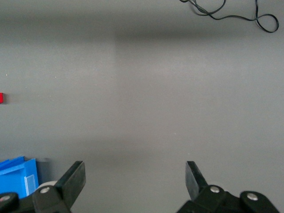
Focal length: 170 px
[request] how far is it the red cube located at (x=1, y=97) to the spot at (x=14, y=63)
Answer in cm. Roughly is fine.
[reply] That's roughly 13cm.
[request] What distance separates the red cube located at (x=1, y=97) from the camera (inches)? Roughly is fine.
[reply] Around 24in.
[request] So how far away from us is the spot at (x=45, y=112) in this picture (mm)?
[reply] Looks like 608mm.
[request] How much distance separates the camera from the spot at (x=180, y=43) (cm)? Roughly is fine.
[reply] Maybe 56cm.
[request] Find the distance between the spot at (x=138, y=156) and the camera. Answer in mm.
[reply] 608mm from the camera.
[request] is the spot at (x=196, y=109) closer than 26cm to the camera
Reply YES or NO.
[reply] NO
